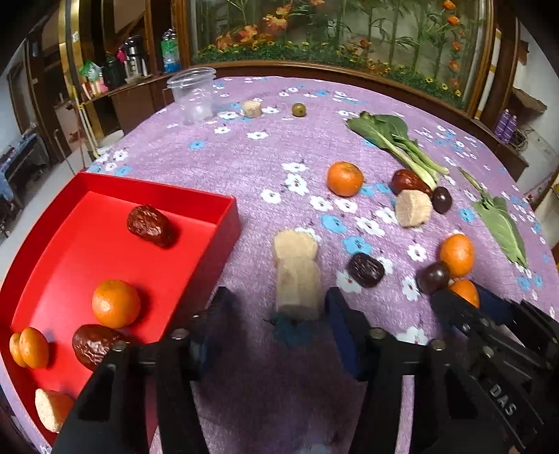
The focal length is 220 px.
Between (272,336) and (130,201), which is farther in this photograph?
(130,201)

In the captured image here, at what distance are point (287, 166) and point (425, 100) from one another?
4.031ft

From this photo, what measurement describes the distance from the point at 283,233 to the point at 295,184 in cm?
7.4

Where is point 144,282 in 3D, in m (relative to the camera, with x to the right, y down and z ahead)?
(-0.098, 0.034, 0.131)

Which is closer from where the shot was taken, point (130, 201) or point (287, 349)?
point (287, 349)

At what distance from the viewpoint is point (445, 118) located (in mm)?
840

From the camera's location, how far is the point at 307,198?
188 mm

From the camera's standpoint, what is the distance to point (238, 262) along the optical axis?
0.15 m

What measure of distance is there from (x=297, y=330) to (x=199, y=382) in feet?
0.22

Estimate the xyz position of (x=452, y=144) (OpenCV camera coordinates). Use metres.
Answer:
(0.377, -0.198, 0.322)

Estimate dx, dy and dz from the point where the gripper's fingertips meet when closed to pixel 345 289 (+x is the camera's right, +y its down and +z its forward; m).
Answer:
(0.044, 0.001, 0.006)

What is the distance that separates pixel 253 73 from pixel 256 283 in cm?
124.9

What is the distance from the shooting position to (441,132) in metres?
0.35

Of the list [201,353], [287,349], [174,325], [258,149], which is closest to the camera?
[201,353]

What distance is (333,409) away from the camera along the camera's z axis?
0.290 ft

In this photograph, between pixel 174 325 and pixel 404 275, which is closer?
pixel 174 325

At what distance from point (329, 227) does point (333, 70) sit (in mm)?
1126

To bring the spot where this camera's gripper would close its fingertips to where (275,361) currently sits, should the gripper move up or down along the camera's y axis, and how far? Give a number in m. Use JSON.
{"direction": "down", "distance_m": 0.037}

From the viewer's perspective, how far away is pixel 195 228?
0.528 ft

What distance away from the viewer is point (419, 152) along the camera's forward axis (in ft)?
0.81

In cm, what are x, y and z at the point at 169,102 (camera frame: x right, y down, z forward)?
(-71.2, -86.9, 106.6)

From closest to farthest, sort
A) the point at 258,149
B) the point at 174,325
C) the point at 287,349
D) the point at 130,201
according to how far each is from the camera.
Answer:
the point at 174,325 → the point at 287,349 → the point at 130,201 → the point at 258,149

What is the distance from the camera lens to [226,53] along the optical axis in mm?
895

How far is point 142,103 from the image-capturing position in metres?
1.00

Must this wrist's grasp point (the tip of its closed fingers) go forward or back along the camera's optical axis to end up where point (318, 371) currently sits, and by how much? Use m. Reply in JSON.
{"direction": "back", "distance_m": 0.027}

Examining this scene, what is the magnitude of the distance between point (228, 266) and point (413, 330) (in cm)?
13.6

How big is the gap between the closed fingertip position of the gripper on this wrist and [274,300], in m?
0.007
